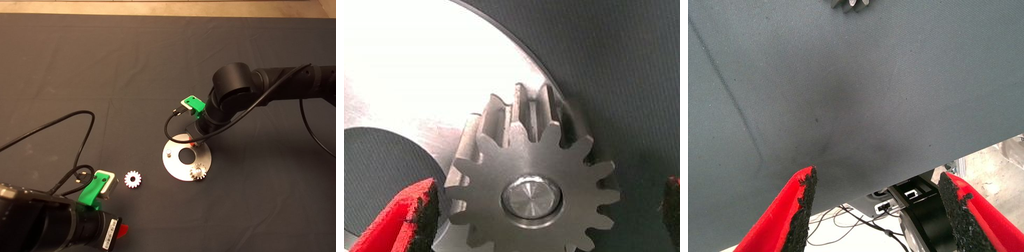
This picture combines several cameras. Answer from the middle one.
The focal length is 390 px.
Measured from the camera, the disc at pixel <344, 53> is 10.3cm away.
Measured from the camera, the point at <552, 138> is 8.6cm away.
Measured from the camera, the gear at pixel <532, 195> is 9.1cm away.
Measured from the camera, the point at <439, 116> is 11.0cm away.
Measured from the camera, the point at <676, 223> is 9.3cm away.
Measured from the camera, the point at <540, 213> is 9.3cm away.
